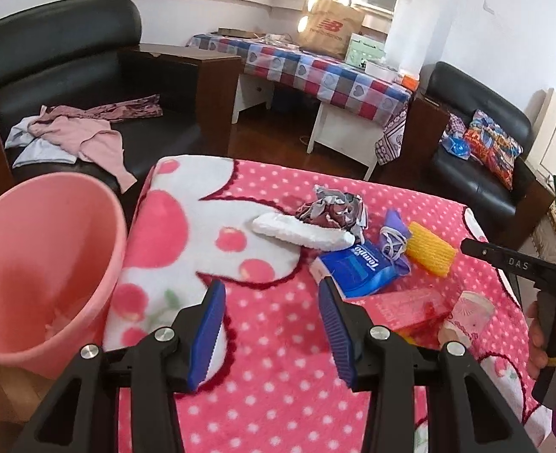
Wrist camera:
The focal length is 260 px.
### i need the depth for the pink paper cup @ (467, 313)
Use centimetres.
Close to 20.9 cm.

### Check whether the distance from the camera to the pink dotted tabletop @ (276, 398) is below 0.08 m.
No.

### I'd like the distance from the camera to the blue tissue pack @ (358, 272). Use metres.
0.227 m, roughly.

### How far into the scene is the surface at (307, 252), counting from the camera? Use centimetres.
About 26.9 cm from the camera.

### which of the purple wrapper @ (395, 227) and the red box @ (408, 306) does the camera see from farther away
The purple wrapper.

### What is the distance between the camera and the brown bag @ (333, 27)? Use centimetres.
Roughly 120.5 cm.

